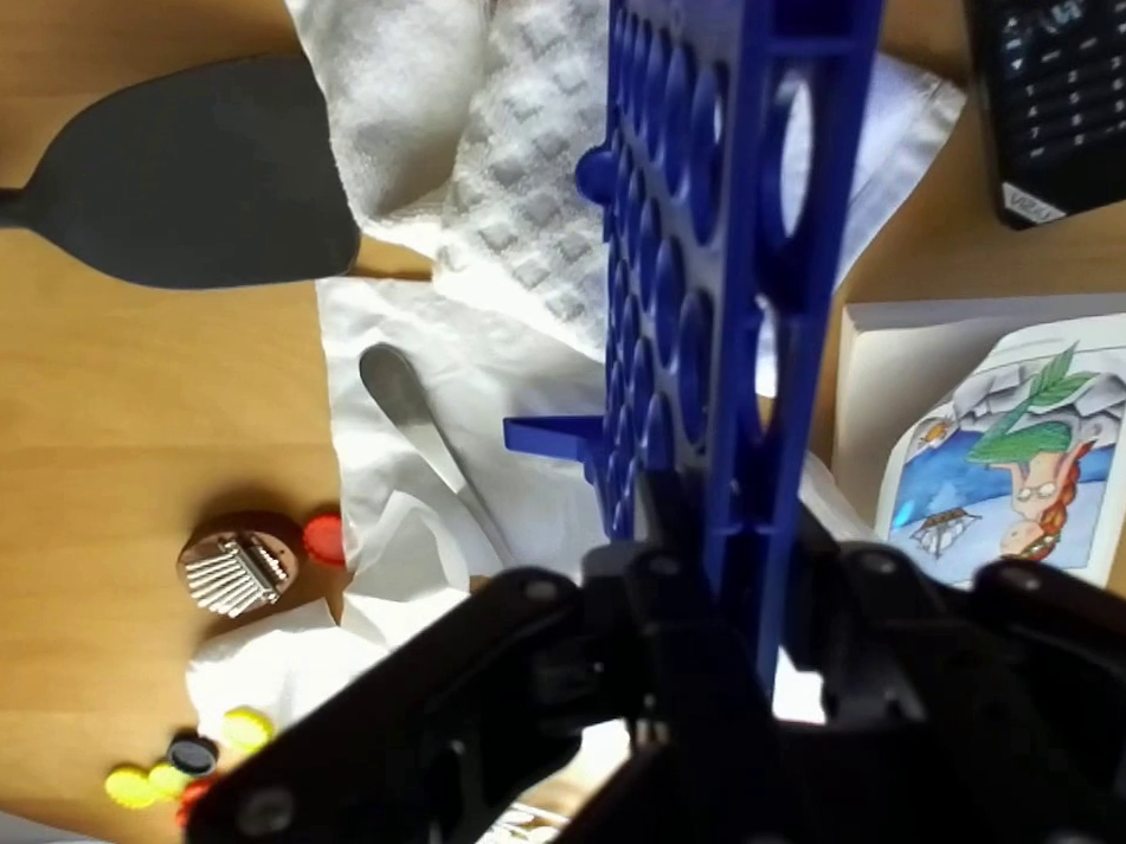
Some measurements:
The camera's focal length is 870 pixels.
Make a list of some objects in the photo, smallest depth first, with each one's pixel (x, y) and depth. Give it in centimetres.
1. silver spoon: [386, 373], 41.4 cm
2. red game disc: [322, 536], 46.0 cm
3. yellow game disc: [166, 779], 56.3 cm
4. yellow game disc: [128, 786], 56.7 cm

